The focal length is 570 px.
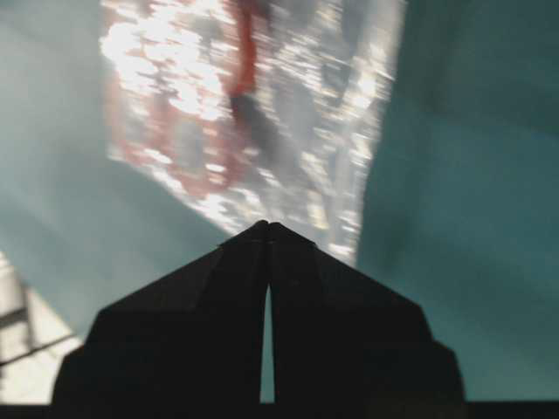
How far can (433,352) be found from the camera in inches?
3.08

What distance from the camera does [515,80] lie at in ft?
0.66

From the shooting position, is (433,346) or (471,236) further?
(471,236)

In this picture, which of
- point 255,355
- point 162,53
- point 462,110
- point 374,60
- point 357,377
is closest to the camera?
point 357,377

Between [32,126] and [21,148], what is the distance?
0.05 meters

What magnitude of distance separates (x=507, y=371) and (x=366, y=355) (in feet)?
0.59

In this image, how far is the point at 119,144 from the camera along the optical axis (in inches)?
16.07

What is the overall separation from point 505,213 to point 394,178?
0.05 m

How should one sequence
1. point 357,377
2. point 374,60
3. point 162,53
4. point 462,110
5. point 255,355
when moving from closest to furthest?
point 357,377 < point 255,355 < point 462,110 < point 374,60 < point 162,53

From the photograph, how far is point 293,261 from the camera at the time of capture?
115 mm

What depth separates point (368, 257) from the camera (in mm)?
268

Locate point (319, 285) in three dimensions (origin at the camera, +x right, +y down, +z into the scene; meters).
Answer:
(0.008, 0.012, 0.100)

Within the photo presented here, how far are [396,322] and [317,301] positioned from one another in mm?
15

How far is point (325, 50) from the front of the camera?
25.6 cm

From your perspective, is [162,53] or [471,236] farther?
[162,53]

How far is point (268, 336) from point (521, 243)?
6.35 inches

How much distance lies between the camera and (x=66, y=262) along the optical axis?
1.766 ft

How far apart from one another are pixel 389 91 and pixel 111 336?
0.18m

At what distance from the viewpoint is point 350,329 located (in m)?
0.08

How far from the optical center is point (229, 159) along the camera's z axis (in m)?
0.32

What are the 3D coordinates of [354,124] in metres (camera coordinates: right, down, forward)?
(0.035, -0.042, 0.255)

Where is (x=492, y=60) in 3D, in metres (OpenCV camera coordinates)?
(0.078, -0.057, 0.204)

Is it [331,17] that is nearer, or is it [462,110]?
[462,110]
